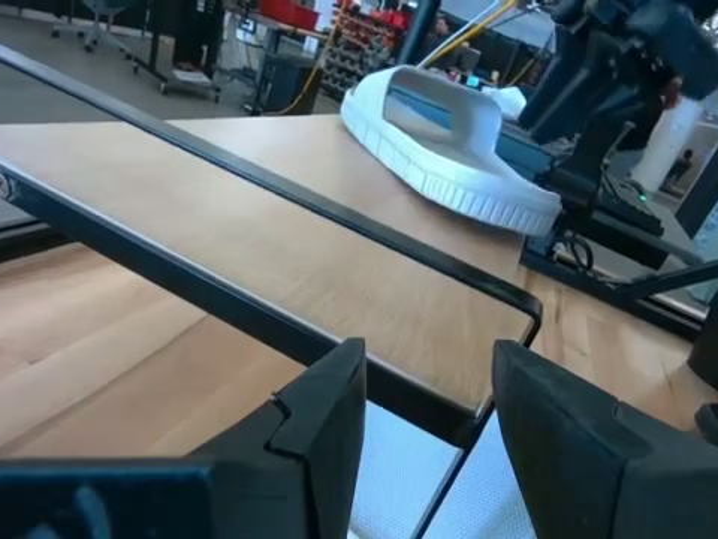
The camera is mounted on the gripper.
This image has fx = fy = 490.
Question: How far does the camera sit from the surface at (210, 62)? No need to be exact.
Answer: ~368 cm

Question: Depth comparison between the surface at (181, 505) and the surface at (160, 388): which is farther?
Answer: the surface at (160, 388)

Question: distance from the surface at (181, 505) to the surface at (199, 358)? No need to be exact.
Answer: ~32 cm

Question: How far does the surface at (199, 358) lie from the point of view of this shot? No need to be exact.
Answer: ~34 cm

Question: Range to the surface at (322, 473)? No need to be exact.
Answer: ~6 cm

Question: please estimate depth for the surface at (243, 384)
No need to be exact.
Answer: ~33 cm

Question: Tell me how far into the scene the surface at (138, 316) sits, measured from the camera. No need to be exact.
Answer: ~36 cm

